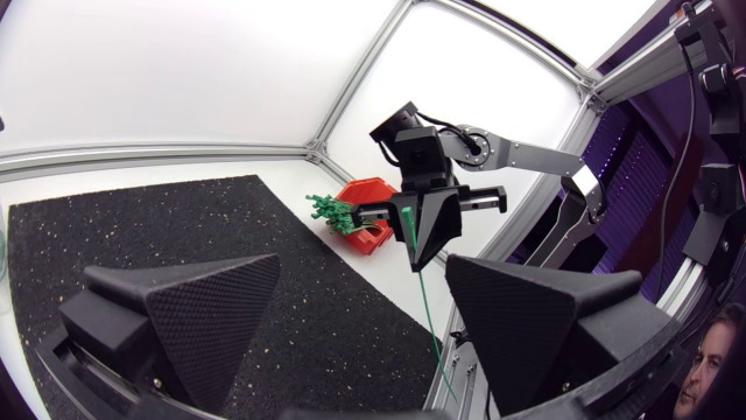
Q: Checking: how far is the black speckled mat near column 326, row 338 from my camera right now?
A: 35.0 centimetres.
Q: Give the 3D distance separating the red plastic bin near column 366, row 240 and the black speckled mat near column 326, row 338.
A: 26.5 centimetres.
